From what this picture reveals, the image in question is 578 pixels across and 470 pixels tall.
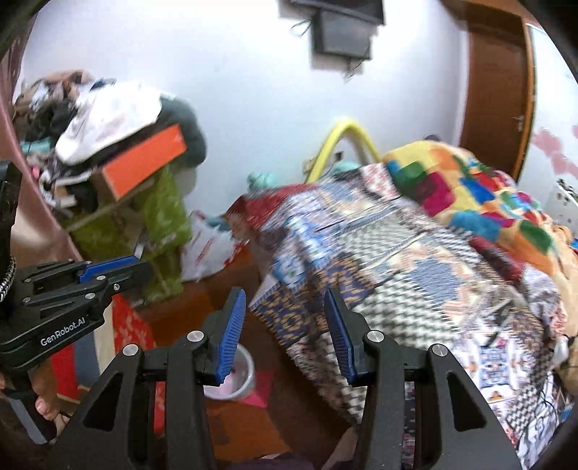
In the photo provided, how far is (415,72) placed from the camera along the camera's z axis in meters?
1.209

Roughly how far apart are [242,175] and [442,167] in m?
0.993

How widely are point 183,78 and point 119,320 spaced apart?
1013 mm

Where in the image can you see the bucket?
(235, 376)

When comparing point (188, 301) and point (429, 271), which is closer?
point (429, 271)

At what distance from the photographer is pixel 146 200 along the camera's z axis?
578mm

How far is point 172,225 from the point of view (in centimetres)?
67.6

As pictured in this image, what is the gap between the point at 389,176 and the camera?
0.789 metres

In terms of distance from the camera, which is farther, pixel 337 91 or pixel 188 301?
pixel 337 91

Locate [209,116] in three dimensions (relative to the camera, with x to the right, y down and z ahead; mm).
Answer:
(-350, -598, 921)

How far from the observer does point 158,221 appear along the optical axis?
2.086ft

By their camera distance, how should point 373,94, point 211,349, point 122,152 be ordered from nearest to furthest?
point 211,349 → point 122,152 → point 373,94

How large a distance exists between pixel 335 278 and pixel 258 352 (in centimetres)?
50.7

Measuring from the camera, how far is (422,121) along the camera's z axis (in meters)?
1.575

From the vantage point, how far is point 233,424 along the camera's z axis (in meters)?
0.535

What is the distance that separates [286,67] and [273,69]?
75mm

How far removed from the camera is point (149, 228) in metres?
0.633

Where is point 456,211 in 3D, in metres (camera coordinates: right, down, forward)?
(0.560, -0.090, 0.547)
